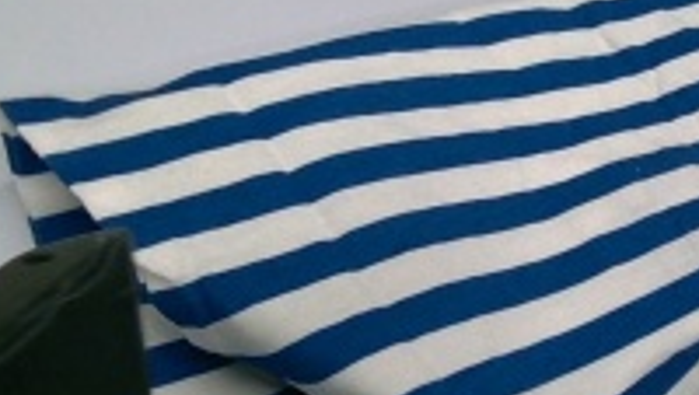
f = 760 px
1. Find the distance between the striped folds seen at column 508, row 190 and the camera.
Roughly 18.4 centimeters.
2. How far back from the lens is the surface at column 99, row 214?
15.1 centimeters.
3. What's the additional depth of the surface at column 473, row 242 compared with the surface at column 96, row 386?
It's 8.8 centimeters farther away.
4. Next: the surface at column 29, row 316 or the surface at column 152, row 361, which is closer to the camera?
The closer one is the surface at column 29, row 316.
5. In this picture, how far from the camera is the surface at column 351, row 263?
15.8 centimeters from the camera.
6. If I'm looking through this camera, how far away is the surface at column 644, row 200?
The camera is 19.5 centimeters from the surface at column 644, row 200.
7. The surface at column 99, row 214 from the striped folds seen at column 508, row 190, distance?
Around 9.2 centimeters.
